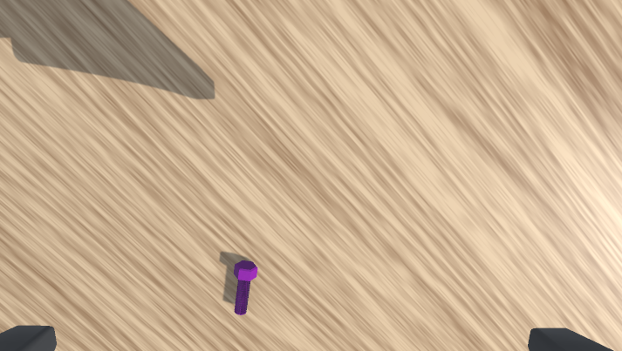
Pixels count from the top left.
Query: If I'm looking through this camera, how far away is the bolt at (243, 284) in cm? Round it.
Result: 18 centimeters
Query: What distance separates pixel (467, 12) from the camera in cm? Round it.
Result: 16 centimeters
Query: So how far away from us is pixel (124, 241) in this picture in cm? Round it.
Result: 18 centimeters
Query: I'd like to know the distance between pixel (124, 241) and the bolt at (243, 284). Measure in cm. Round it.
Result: 5 centimeters
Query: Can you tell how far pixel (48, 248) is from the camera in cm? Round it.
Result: 18 centimeters
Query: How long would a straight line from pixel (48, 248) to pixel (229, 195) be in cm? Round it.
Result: 8 centimeters
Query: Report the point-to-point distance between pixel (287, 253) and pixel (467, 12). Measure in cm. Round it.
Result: 11 centimeters
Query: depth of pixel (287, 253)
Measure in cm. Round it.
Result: 19 centimeters
